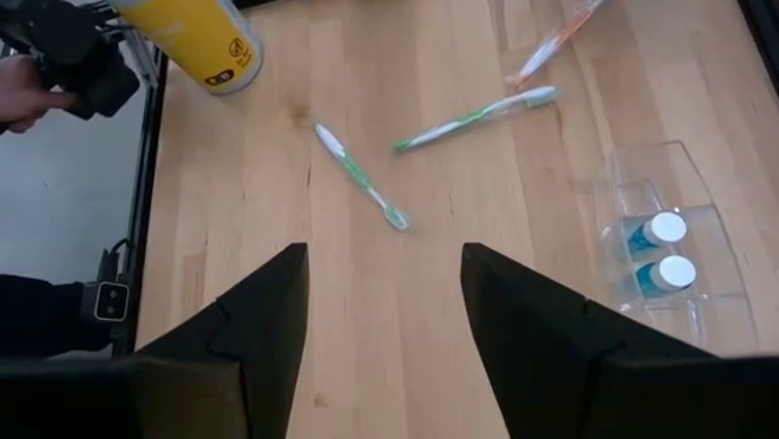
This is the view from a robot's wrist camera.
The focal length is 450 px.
Is the pixel column number of the white cap @ column 674, row 272 higher than that of the image's centre column?
=> yes
The white cap @ column 674, row 272 would end up on which side, right or left, if the picture were turned through 180°?
=> left
